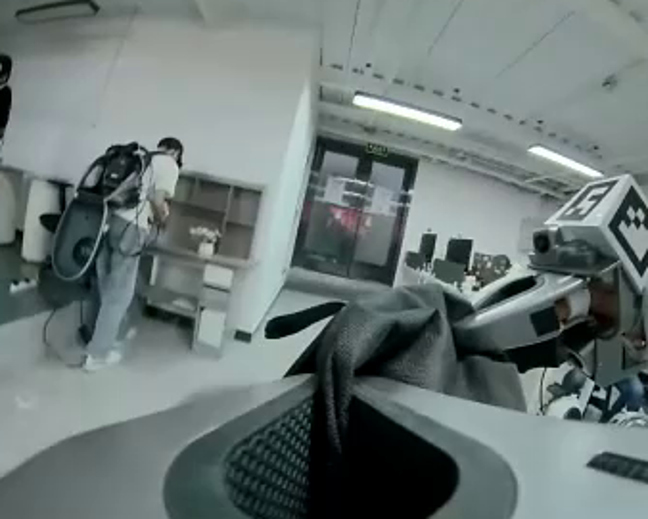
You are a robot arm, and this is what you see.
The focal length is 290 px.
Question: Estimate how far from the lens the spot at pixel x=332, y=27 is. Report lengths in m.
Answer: 2.09 meters

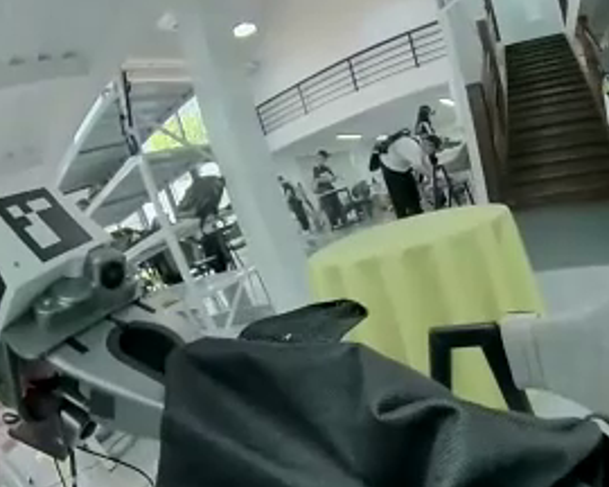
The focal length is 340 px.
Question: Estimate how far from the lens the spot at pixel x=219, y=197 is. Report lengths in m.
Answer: 2.18 meters

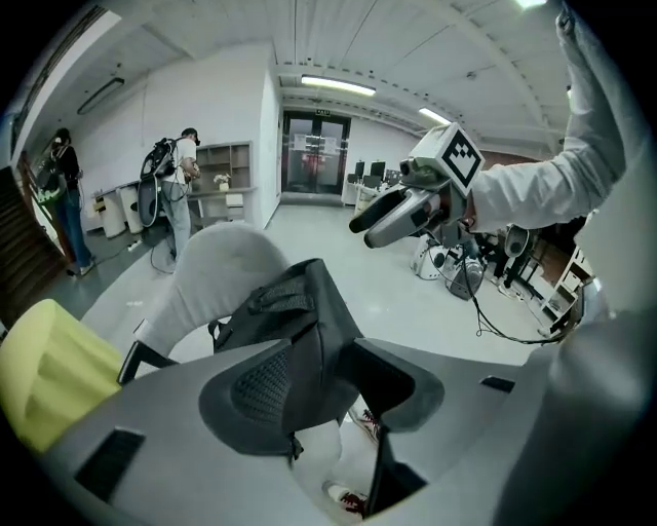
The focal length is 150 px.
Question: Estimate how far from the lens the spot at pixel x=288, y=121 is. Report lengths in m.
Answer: 3.15 meters

